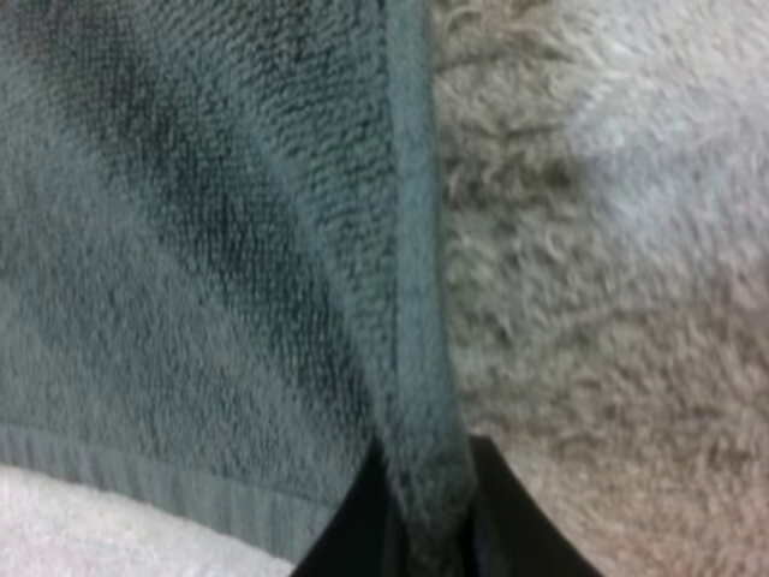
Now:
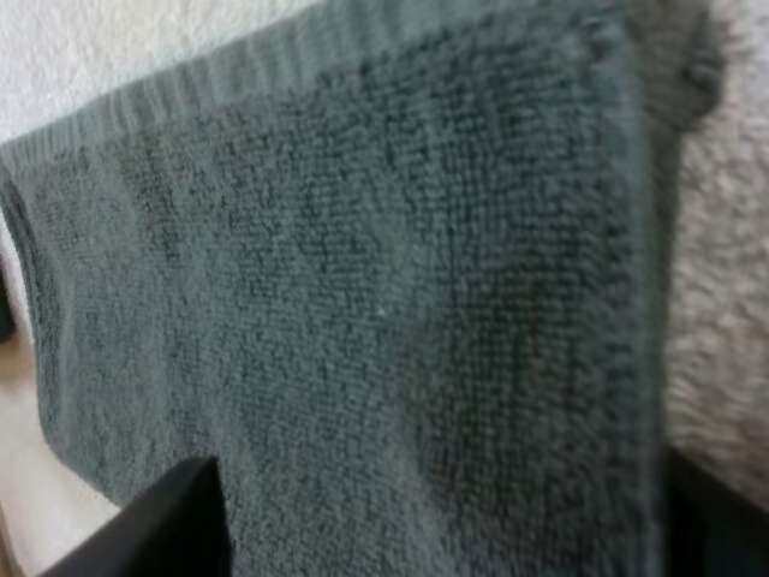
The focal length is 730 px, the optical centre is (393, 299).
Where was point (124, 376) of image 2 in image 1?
out of view
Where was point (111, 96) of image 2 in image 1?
out of view
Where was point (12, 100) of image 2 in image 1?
out of view
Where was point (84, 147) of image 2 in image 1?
out of view
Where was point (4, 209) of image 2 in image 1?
out of view
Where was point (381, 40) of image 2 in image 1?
out of view
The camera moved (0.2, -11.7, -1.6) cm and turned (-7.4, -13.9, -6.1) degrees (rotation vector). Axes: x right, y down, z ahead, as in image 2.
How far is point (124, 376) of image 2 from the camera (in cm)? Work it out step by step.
Same point in image 1: out of view, so can't triangulate
Depth by eye ≈ 23.3 cm
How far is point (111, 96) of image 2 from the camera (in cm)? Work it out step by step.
Same point in image 1: out of view, so can't triangulate
Depth by eye ≈ 19.9 cm
